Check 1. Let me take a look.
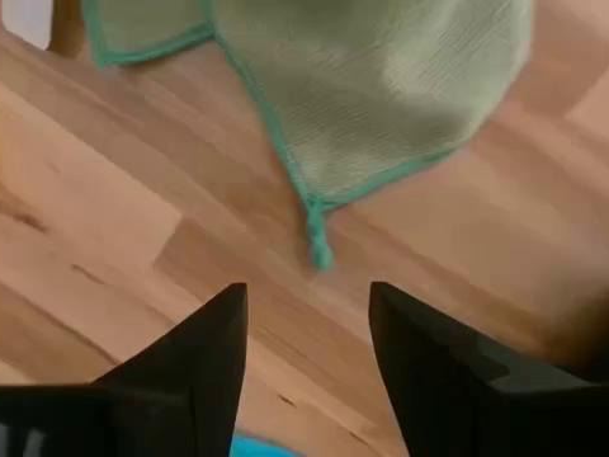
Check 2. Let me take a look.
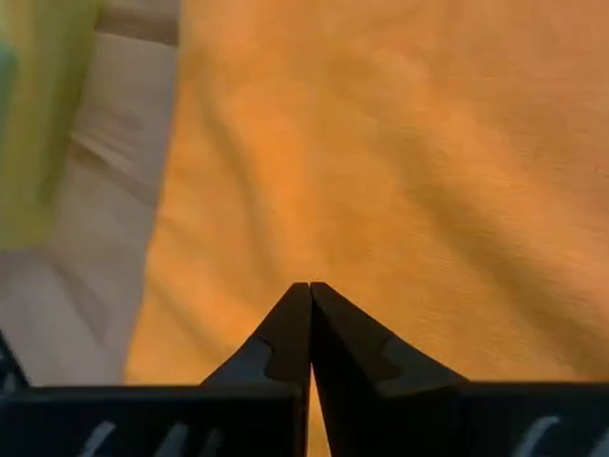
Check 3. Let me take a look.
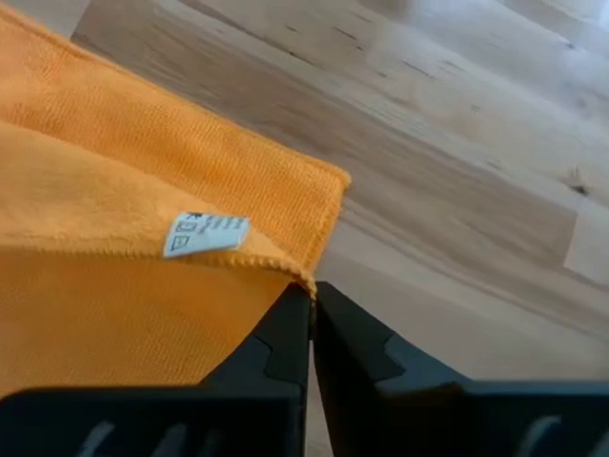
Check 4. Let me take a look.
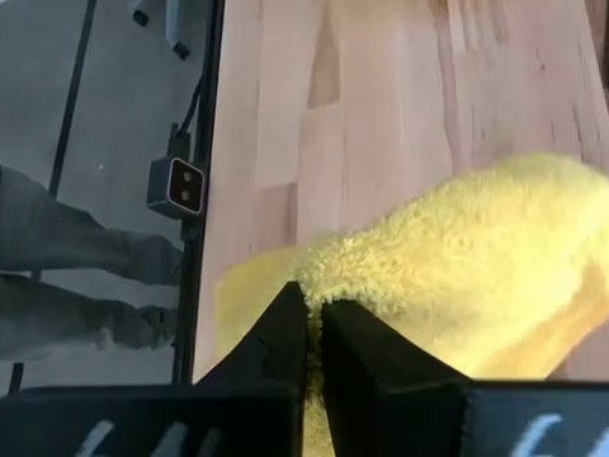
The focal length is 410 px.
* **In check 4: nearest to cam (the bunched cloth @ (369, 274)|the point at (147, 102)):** bunched cloth @ (369, 274)
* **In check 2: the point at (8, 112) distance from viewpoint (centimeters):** 28.4
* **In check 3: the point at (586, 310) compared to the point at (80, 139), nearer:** point at (80, 139)
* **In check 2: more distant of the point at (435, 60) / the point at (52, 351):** point at (52, 351)
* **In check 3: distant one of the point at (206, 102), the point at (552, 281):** point at (552, 281)
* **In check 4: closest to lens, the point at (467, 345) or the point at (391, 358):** point at (391, 358)
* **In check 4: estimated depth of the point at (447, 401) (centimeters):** 4.0
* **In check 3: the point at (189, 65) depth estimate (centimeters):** 20.3
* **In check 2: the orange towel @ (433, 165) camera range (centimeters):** 15.2
